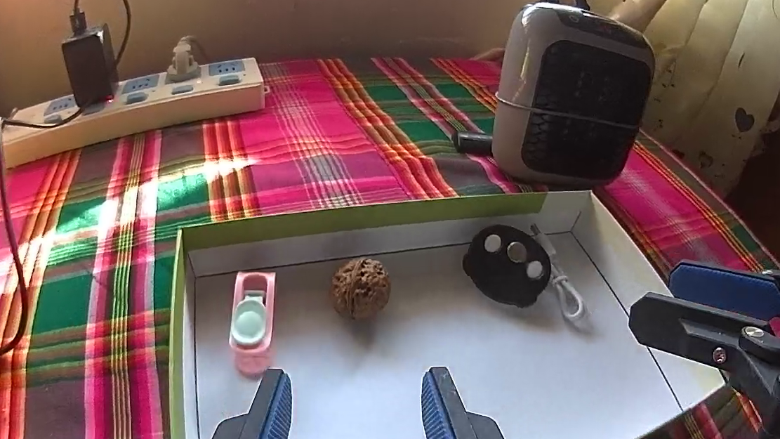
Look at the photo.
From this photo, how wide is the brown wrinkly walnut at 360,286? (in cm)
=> roughly 2.7 cm
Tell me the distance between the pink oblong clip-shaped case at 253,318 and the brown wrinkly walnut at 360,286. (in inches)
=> roughly 1.9 in
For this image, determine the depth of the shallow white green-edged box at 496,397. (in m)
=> roughly 0.184 m
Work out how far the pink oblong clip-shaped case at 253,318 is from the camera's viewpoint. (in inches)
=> roughly 7.0 in
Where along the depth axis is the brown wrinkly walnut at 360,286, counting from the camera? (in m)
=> roughly 0.193 m
